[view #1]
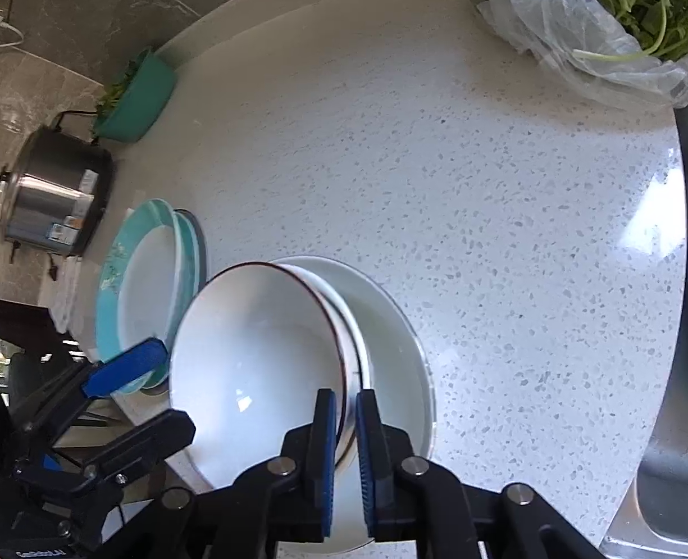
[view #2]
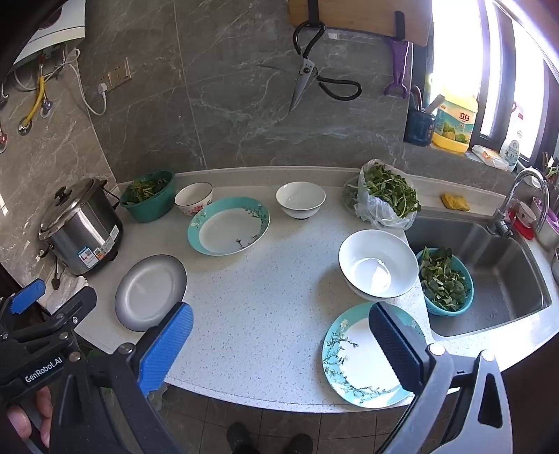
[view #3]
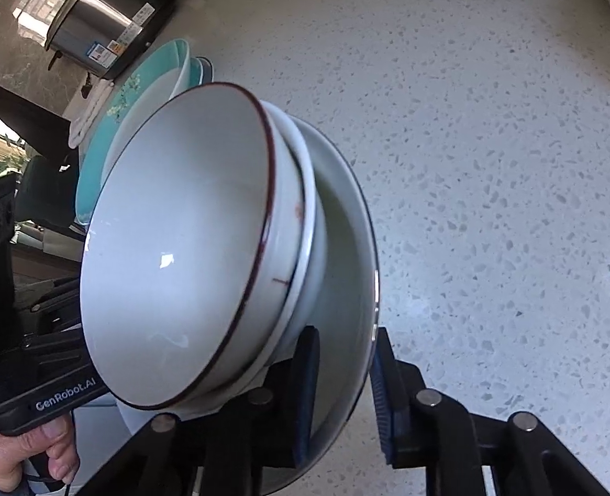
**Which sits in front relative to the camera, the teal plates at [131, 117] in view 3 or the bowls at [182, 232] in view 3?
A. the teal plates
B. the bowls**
B

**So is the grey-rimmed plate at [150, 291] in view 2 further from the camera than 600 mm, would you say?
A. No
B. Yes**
A

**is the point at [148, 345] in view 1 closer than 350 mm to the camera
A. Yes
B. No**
A

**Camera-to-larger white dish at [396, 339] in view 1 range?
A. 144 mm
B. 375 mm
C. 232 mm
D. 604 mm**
A

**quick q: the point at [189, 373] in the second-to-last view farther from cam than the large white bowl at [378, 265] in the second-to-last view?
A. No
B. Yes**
A

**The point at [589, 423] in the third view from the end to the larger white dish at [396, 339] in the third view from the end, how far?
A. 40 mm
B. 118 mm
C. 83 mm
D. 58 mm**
B

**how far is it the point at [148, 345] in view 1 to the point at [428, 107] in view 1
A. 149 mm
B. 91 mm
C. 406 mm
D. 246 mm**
D

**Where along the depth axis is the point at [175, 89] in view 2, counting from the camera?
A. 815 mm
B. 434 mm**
B

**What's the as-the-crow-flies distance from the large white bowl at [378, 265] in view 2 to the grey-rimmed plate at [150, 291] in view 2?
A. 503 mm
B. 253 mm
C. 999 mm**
A

